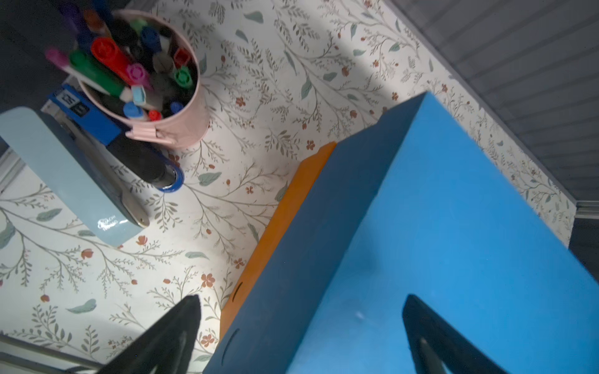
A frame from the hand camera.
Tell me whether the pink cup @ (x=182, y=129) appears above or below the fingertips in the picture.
above

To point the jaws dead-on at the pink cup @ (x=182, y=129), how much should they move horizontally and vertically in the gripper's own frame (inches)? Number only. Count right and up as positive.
(-4.9, 1.5)

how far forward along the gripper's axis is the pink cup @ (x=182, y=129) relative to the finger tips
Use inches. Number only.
6.5

